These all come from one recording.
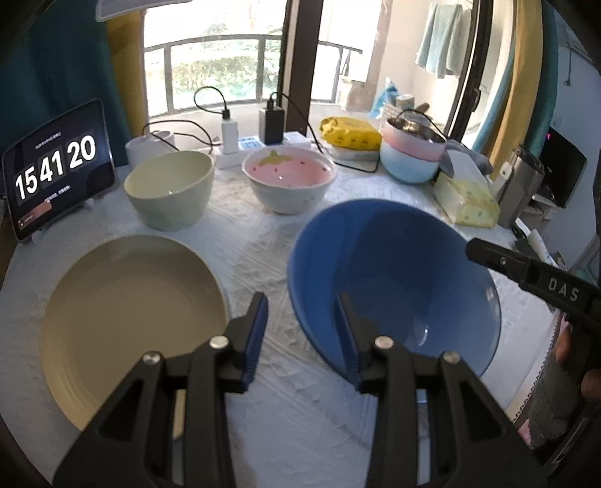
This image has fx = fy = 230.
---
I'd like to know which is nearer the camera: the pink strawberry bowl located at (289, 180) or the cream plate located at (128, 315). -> The cream plate
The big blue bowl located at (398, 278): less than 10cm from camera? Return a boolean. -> False
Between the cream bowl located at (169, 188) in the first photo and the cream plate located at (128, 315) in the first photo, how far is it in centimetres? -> 19.2cm
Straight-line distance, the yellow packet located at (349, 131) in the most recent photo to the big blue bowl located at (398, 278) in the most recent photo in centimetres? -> 31.4cm
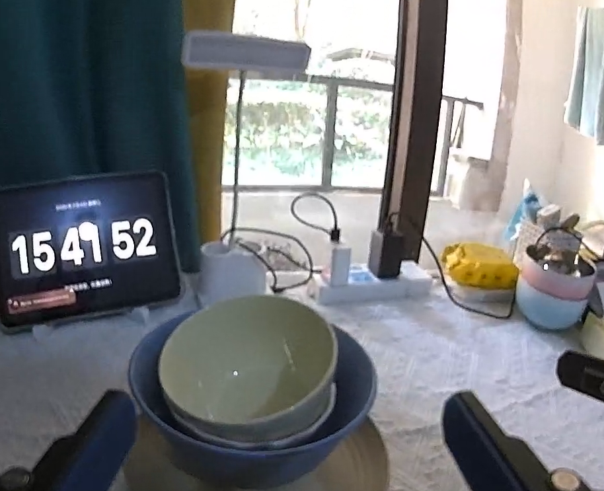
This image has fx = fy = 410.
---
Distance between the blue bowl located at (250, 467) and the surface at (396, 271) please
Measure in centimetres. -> 43.7cm
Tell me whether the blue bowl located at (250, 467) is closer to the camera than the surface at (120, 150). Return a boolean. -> True
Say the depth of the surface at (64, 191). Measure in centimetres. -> 44.9cm
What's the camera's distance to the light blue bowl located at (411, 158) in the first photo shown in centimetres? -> 33.3cm
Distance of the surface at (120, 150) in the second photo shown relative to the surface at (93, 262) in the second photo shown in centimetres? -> 15.2cm
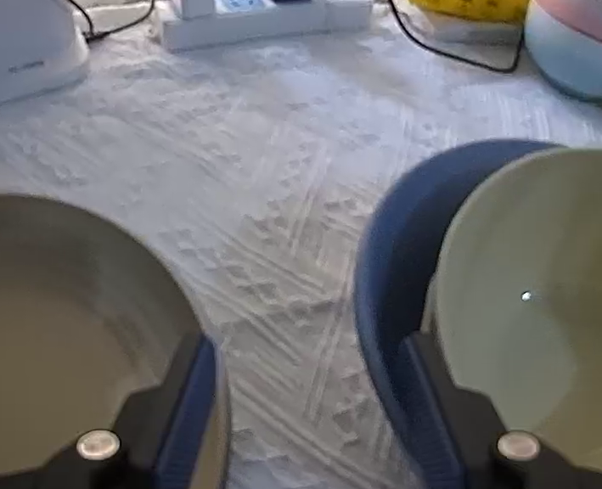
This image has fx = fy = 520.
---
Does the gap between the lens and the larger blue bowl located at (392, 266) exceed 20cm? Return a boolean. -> False
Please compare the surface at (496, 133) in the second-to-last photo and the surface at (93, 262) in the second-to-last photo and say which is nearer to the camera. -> The surface at (93, 262) in the second-to-last photo
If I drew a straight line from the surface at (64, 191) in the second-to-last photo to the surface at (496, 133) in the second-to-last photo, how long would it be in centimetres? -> 237.8cm
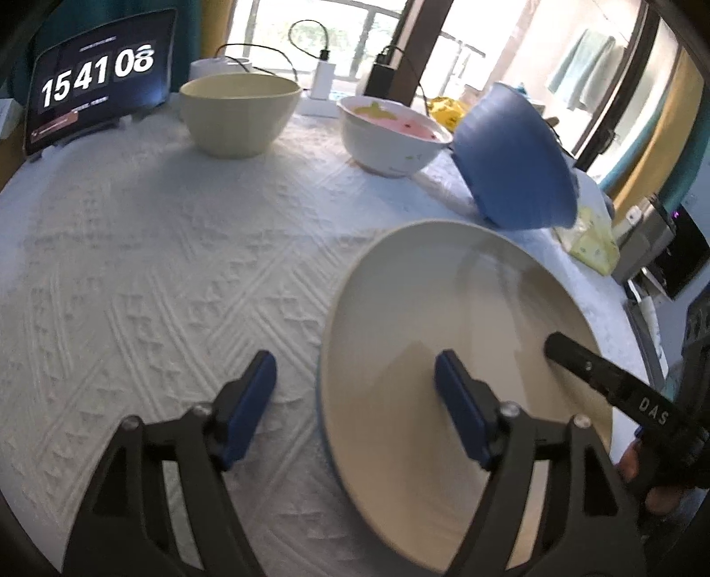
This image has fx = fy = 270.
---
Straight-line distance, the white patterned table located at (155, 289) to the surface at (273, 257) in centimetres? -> 7.4cm
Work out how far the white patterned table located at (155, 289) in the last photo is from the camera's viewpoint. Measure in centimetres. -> 12.3cm
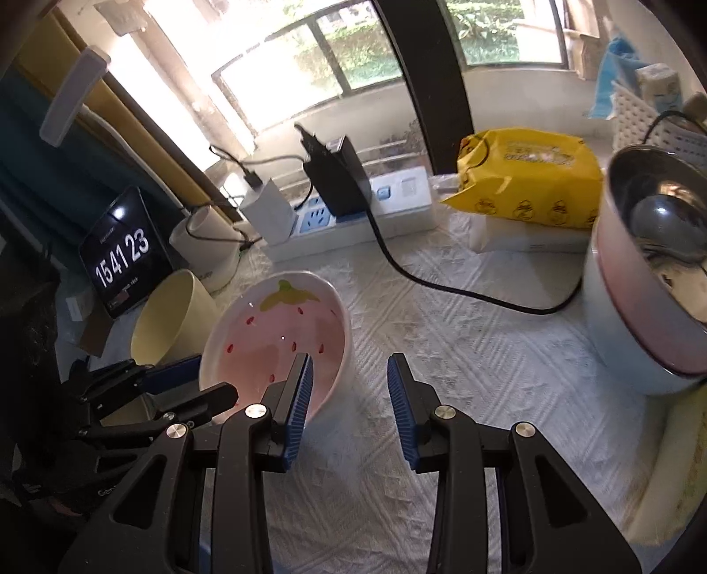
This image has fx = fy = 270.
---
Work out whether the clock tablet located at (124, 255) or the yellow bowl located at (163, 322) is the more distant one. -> The clock tablet
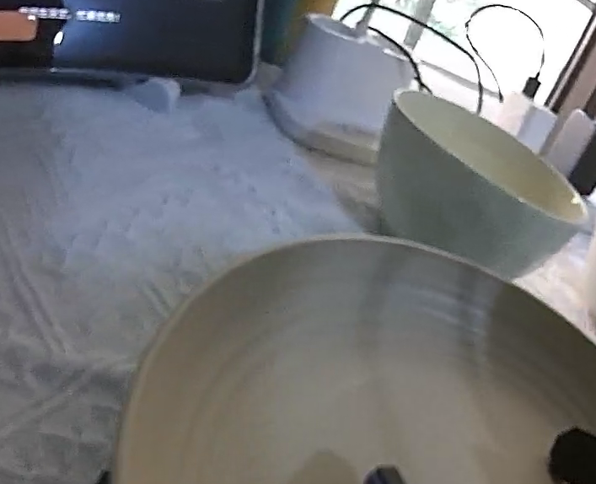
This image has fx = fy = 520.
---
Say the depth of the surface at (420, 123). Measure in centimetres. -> 28.8cm
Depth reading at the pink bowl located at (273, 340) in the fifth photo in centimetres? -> 21.3cm
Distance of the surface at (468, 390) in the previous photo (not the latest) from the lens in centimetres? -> 15.0cm
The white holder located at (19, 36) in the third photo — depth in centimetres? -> 32.1cm
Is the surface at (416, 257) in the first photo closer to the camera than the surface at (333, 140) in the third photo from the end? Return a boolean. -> True
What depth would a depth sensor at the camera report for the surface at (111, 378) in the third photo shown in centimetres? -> 18.5cm
